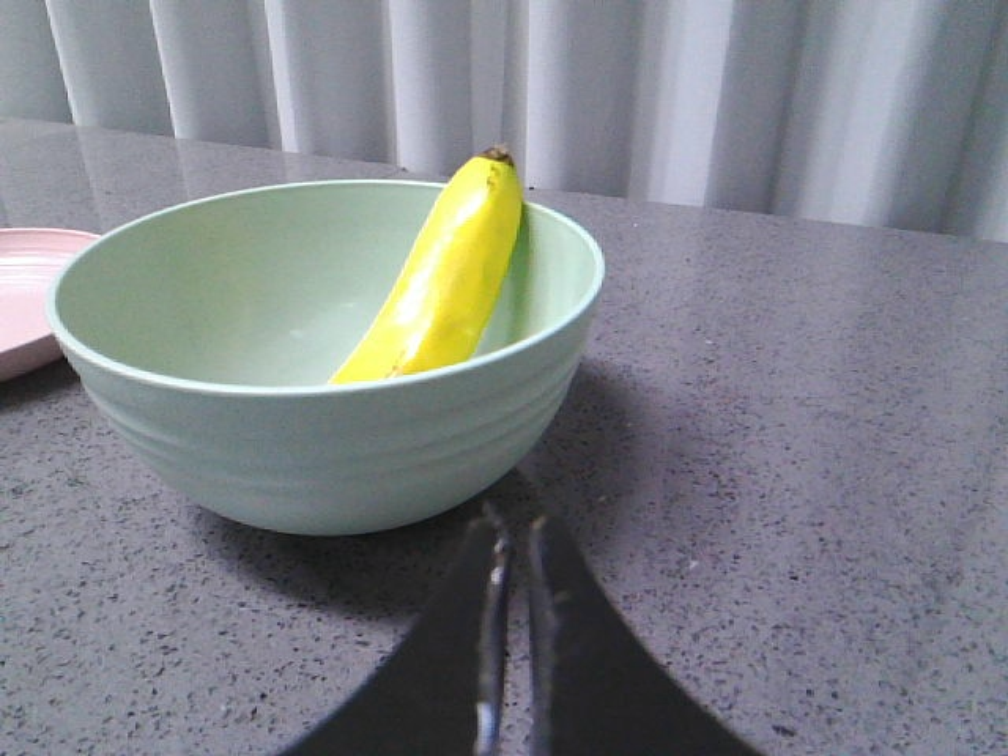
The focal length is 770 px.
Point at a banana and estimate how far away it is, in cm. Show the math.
Pixel: (443, 276)
Endpoints: (407, 261), (492, 312)
Size in pixels = sqrt((492 - 407)**2 + (312 - 261)**2) = 99 px
Real size ~ 4.2 cm
Depth = focal length * real size / size in pixels = 770 * 4.2 / 99 = 32.7 cm
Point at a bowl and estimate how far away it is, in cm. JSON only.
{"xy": [317, 443], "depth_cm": 21.6}
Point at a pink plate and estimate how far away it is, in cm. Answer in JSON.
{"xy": [24, 290], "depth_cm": 47.6}
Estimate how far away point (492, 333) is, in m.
0.357
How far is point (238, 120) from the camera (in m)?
0.805
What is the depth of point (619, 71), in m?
0.656
